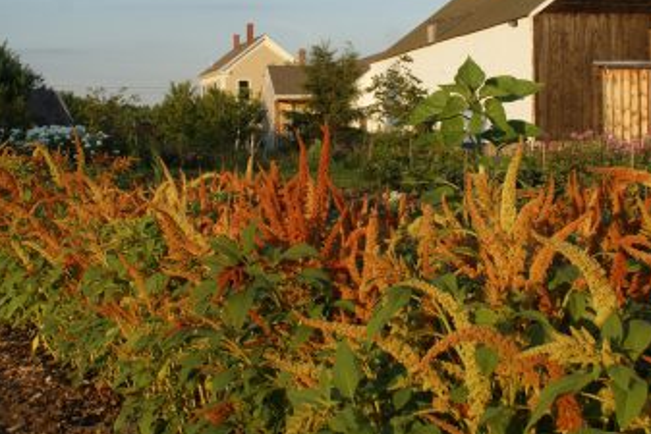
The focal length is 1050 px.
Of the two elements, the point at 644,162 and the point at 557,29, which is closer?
the point at 644,162

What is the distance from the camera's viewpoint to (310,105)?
4331 centimetres

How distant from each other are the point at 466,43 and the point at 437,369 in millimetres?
35470

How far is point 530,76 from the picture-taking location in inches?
1220

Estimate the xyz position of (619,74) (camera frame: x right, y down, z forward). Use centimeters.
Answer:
(925, -449, 3226)

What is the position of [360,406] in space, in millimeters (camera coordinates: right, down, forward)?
(90, 478, 2687)

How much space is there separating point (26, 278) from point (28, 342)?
52.4 inches

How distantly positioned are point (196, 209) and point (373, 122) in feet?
130

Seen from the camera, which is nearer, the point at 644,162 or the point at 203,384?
the point at 203,384

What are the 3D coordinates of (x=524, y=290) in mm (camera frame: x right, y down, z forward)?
(475, 176, 2488)

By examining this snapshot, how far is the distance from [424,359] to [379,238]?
4.10 feet

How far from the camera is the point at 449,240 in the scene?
3.20 meters

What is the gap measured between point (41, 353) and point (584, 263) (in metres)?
5.61

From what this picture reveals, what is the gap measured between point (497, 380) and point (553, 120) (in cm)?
2987

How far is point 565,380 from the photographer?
6.36ft

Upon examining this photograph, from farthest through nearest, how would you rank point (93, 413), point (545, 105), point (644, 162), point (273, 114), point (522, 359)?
point (273, 114)
point (545, 105)
point (644, 162)
point (93, 413)
point (522, 359)

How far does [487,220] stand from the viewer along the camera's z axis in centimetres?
317

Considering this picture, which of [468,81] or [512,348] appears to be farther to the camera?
[468,81]

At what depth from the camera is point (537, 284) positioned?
2444 millimetres

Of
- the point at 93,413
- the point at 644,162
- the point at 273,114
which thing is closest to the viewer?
the point at 93,413

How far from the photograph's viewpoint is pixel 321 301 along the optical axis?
350 cm

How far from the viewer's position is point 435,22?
45975mm

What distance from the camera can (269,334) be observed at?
3.46 m
